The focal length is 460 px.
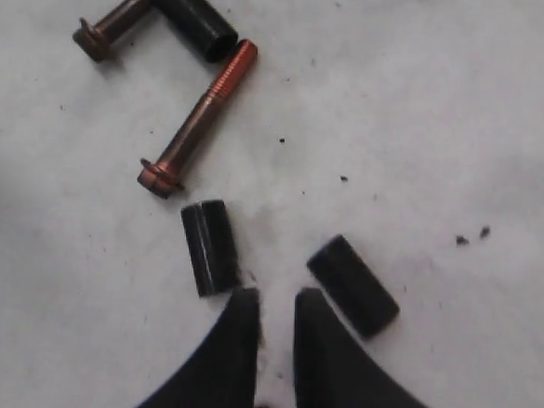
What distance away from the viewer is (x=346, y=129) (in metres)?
0.180

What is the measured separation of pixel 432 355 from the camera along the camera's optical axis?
0.584 ft

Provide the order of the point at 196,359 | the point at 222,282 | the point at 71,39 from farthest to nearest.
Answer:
the point at 71,39, the point at 222,282, the point at 196,359

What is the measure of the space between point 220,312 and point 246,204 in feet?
0.307

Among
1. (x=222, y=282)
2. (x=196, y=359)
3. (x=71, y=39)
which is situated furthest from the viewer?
(x=71, y=39)

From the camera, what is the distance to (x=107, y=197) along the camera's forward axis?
0.622 feet

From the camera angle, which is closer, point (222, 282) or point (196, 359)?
point (196, 359)

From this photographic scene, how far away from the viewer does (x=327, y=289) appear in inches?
6.69

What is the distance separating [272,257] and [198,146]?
5.5cm

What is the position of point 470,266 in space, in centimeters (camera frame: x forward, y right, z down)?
(17.6, 7.6, 2.4)

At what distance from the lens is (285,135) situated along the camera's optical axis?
18.2 centimetres

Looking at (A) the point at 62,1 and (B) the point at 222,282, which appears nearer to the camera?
(B) the point at 222,282

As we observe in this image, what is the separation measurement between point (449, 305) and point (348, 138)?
0.075 metres

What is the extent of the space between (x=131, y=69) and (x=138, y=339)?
0.111 metres

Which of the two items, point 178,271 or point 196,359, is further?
point 178,271

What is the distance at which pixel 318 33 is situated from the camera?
18.1 cm

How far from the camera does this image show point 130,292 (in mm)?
189

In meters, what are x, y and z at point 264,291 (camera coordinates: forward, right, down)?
(0.184, -0.003, 0.035)

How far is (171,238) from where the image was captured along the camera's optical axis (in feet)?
0.614

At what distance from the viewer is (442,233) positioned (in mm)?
177

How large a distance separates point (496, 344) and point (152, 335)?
133 millimetres

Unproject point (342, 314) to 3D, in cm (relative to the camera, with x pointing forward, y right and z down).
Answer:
(17.8, 2.7, 4.2)

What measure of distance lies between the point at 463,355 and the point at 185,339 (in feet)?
0.354
